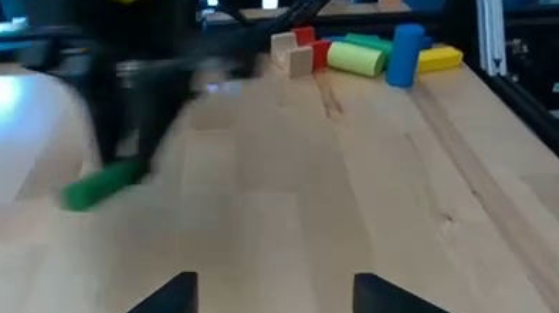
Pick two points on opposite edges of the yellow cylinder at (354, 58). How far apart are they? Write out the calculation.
Actual size ~ 6.5 cm
Endpoints: (328, 52), (383, 65)
Apparent size = sqrt((383 - 328)**2 + (65 - 52)**2) = 57 px
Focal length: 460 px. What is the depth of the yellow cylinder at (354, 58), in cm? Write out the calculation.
Depth = focal length * actual size / apparent size = 460 * 6.5 / 57 = 52.5 cm
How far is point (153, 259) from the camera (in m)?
0.319
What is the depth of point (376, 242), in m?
0.321
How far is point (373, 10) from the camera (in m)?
0.636
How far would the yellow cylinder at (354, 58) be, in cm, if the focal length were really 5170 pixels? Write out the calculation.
Depth = focal length * actual size / apparent size = 5170 * 6.5 / 57 = 589.6 cm
